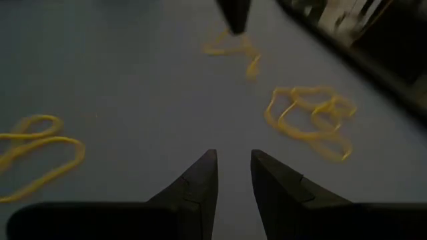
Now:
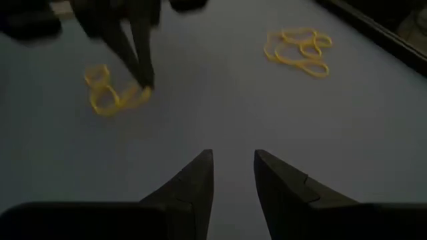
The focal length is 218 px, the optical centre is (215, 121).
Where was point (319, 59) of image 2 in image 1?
[335, 133]
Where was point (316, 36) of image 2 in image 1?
[335, 100]
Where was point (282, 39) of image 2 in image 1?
[291, 98]
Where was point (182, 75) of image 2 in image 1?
[148, 136]
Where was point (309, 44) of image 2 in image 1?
[325, 110]
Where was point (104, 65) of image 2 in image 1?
[50, 109]
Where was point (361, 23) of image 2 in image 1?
[392, 89]
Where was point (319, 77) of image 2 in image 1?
[334, 161]
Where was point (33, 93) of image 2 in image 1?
out of view
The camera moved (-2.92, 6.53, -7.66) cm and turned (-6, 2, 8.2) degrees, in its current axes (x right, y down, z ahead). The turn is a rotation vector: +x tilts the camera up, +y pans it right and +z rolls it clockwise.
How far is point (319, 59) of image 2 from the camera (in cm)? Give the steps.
Match in image 1: (335, 133)
Lens distortion: small
Without the rotation = (335, 133) rotated by (6, -2, -8.2) degrees = (325, 94)
Parallax in y = 94 - 59 = 35 px
Pixels from centre = 94 - 121 = -27 px
Depth = (focal length * move down - pixels from centre * move ahead) / parallax = (218 * 6.53 - (-27) * (-7.66)) / 35 = (1423.54 - 206.82) / 35 = 1216.72 / 35 = 34.8 cm
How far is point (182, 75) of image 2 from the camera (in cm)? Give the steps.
Match in image 1: (148, 136)
Lens distortion: small
Without the rotation = (148, 136) rotated by (6, -2, -8.2) degrees = (141, 123)
Parallax in y = 123 - 75 = 48 px
Pixels from centre = 123 - 121 = 2 px
Depth = (focal length * move down - pixels from centre * move ahead) / parallax = (218 * 6.53 - 2 * (-7.66)) / 48 = (1423.54 - (-15.32)) / 48 = 1438.86 / 48 = 30.0 cm
